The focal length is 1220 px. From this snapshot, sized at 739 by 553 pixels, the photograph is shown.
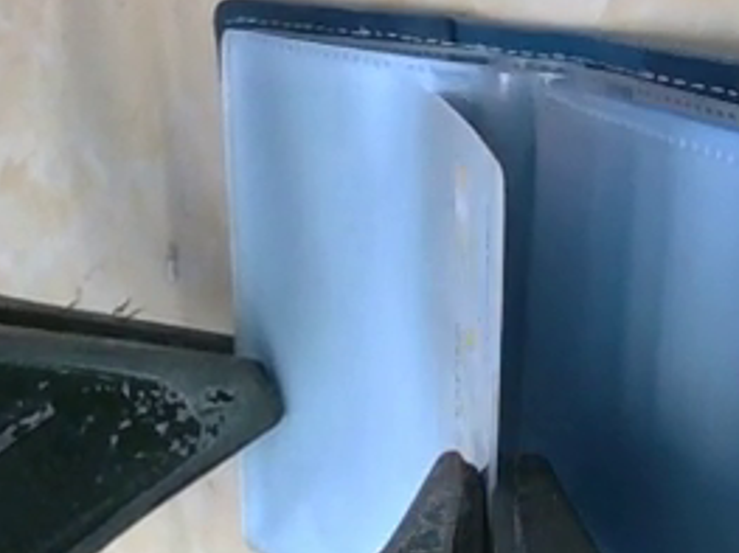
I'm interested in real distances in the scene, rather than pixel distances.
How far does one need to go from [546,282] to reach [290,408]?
0.068 metres

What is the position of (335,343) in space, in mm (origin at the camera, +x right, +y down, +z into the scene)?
(-5, 11, 197)

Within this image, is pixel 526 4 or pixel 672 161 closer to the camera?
pixel 672 161

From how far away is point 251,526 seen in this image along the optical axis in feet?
0.750

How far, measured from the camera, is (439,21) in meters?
0.178

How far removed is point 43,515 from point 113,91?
10.0cm

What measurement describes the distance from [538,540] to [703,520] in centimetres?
3.5

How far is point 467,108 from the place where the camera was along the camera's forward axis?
162 mm

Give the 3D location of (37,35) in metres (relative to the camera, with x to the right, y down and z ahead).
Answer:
(-0.074, -0.055, 0.291)

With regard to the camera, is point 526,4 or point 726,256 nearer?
point 726,256

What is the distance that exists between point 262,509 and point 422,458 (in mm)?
51

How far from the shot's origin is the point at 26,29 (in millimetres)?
295

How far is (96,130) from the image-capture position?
27.4 centimetres

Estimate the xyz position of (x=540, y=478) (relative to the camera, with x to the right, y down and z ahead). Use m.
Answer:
(0.019, 0.022, 0.131)

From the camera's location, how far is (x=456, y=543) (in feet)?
0.363

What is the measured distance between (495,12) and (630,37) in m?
0.025

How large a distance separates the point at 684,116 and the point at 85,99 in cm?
17.4

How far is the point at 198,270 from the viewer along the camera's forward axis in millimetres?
250

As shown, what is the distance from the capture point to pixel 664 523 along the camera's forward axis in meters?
0.142

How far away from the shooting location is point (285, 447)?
0.214 meters
